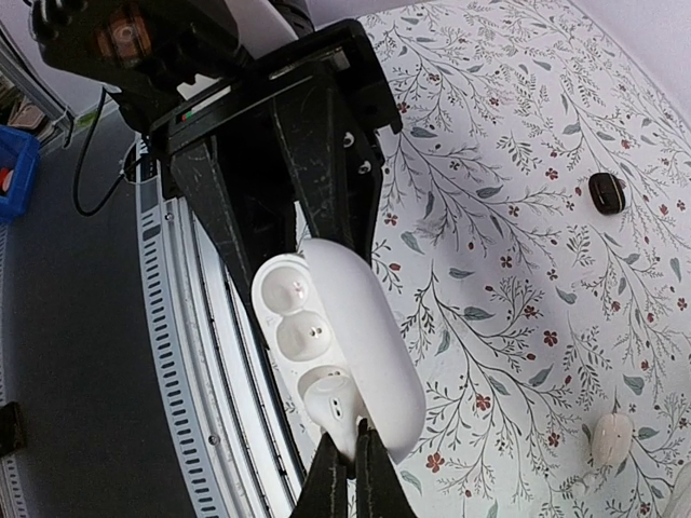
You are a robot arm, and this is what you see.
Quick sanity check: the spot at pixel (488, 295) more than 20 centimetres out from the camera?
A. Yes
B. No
A. Yes
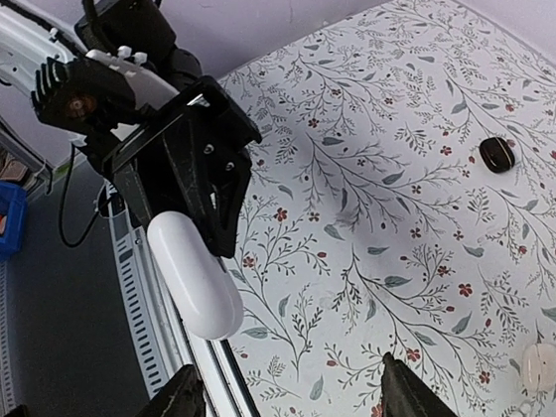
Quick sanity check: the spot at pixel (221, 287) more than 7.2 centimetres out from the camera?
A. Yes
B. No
A. Yes
